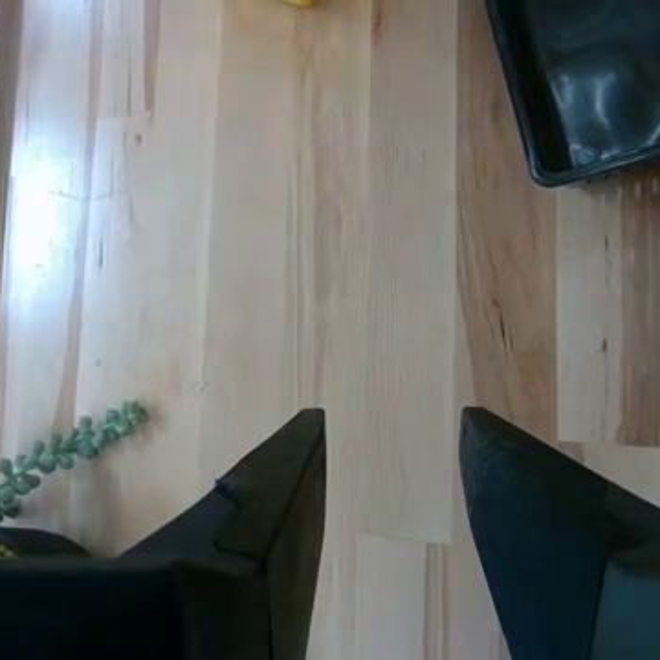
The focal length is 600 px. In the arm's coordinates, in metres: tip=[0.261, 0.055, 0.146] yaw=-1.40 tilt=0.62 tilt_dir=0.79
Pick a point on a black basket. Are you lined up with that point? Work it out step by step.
Black basket: at (648, 79)
Where the gripper would land, going straight down: (514, 428)
Error right in the picture ≈ 0.063 m
Error up in the picture ≈ 0.147 m
Picture right, in the arm's axes = (cos(yaw), sin(yaw)) = (cos(-1.40), sin(-1.40)) = (0.170, -0.985)
Picture up, in the arm's axes = (-sin(yaw), cos(yaw)) = (0.985, 0.170)
Move = error right × picture right + error up × picture up = 0.063 × (0.170, -0.985) + 0.147 × (0.985, 0.170) = (0.156, -0.037) m
New position = tip + move = (0.261, 0.055) + (0.156, -0.037) = (0.417, 0.018) m
Length of the move = √(0.156² + (-0.037)²) = 0.160 m
Lined up (within 0.02 m)? 0.160 ≥ 0.02, so no
